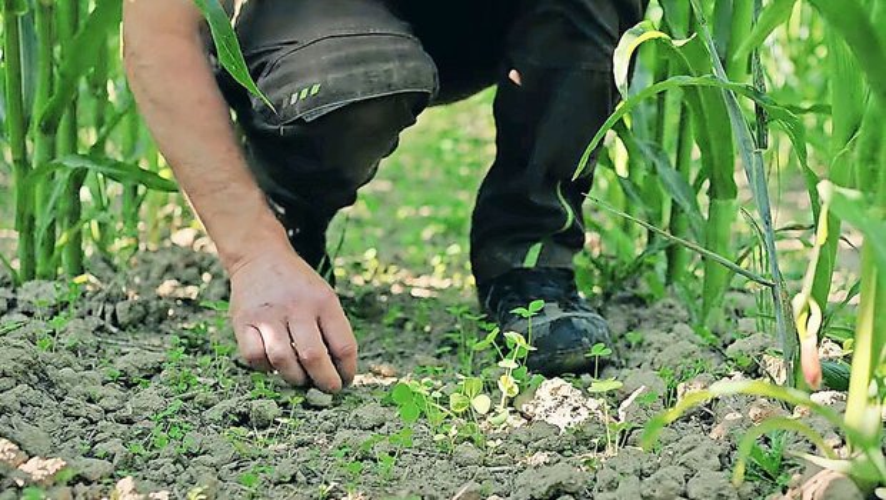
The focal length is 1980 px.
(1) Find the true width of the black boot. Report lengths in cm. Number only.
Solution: 10
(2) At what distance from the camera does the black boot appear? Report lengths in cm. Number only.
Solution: 205
